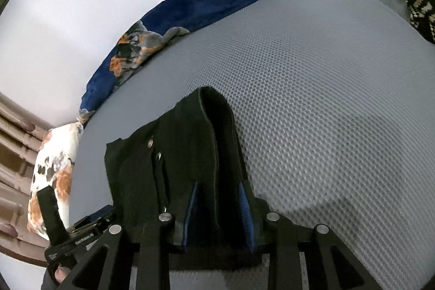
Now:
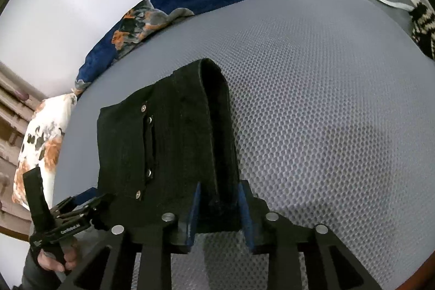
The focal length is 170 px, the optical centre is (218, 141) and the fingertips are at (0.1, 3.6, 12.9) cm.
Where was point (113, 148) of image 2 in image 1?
[123, 186]
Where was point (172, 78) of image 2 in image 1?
[175, 112]
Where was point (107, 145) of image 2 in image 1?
[118, 183]
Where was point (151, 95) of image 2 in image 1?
[156, 130]
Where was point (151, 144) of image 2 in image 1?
[163, 182]
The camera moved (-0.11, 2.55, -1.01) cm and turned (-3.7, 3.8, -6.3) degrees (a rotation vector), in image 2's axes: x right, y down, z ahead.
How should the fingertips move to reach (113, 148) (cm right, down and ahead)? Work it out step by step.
In image 1: (123, 186)
Lens distortion: too large to triangulate
Depth by eye ≈ 22.7 cm
Right of the camera ≈ -16.3 cm
Down from the camera ≈ 1.1 cm
From the fingertips = (right, down, depth) − fingertips = (-16.3, 1.1, 22.7) − (0.1, 3.6, 12.9) = (-16.4, -2.5, 9.8) cm
Between the fingers? no
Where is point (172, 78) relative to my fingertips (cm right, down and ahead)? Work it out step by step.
In image 1: (175, 112)
Lens distortion: too large to triangulate
Depth by eye ≈ 18.0 cm
Right of the camera ≈ -5.2 cm
Down from the camera ≈ -7.1 cm
From the fingertips = (right, down, depth) − fingertips = (-5.2, -7.1, 18.0) − (0.1, 3.6, 12.9) = (-5.3, -10.7, 5.1) cm
Between the fingers? no
